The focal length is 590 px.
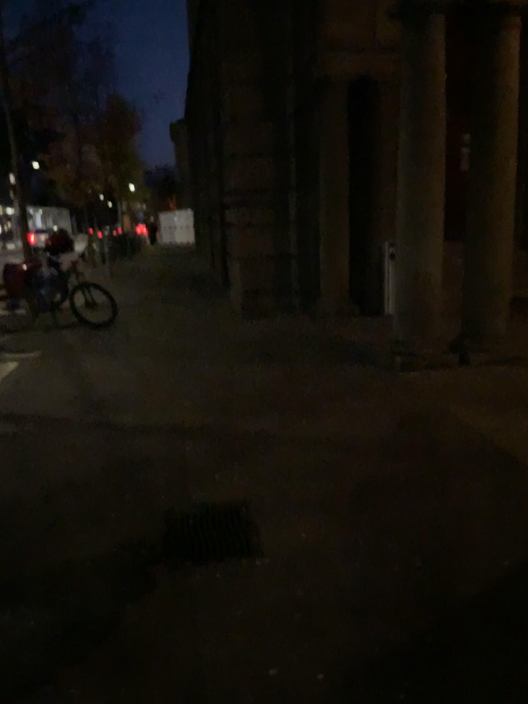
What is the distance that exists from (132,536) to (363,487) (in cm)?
127

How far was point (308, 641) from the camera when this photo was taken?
2.12m

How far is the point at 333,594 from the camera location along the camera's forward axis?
2.37m

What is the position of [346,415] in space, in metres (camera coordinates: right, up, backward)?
(0.62, -0.53, -4.38)

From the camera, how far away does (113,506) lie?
125 inches

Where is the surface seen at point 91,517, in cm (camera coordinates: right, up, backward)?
(-89, -90, -306)

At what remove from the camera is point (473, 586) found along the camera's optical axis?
2359 millimetres

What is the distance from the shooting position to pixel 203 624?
7.31 feet

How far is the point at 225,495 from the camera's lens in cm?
332

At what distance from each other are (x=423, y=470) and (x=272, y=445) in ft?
3.30

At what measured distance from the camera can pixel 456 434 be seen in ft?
12.7

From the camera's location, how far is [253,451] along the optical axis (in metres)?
3.85

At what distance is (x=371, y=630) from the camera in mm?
2150

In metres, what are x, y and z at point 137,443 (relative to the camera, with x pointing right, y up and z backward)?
(-0.85, -0.67, -4.01)

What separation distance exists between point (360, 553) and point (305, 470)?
3.02 feet
